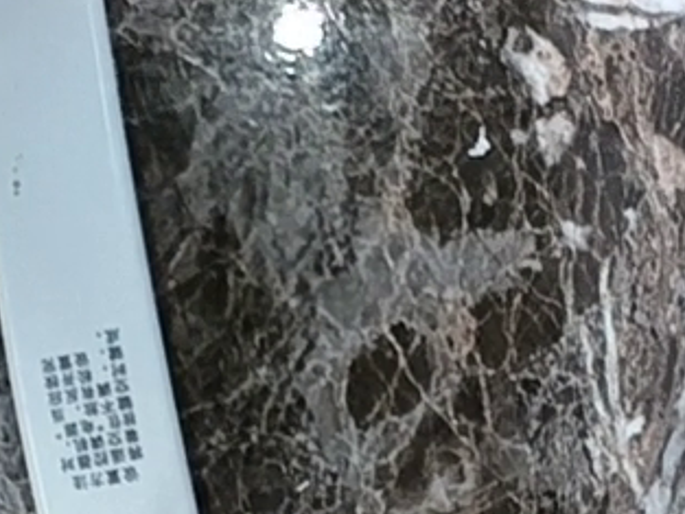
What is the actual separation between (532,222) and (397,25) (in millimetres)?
47

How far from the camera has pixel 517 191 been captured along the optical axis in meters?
0.143

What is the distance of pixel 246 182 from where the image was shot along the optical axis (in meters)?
0.137

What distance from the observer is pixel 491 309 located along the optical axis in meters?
0.139

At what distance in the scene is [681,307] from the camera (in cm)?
14.4

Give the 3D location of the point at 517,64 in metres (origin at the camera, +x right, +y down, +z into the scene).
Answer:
(0.036, -0.039, 0.147)

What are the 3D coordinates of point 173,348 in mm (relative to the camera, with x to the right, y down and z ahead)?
(-30, 16, 131)

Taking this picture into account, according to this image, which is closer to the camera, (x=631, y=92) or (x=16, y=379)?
(x=16, y=379)

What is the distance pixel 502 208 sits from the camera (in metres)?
0.142

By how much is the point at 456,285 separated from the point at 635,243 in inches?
1.56

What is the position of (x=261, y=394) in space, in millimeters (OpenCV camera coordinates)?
(-14, 25, 132)

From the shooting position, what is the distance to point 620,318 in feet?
0.466

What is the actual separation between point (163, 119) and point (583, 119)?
0.084 m

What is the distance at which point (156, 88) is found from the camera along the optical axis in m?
0.138

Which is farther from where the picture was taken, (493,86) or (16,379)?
(493,86)

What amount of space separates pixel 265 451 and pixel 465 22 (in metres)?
0.092

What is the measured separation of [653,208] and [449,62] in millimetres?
51

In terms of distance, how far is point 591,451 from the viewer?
138 mm

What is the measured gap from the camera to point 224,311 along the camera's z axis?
13.3 cm

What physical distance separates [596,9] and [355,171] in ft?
0.217
